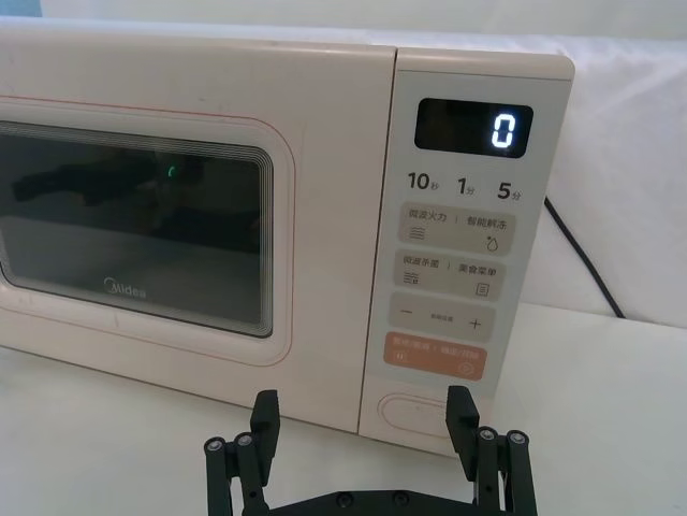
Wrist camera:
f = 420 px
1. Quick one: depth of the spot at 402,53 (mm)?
That's 197 mm.
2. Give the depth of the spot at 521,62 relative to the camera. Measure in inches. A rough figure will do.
It's 7 in away.
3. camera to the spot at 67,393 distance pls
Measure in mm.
Looks like 323 mm.
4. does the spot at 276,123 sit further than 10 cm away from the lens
Yes
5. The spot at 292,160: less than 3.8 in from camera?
No
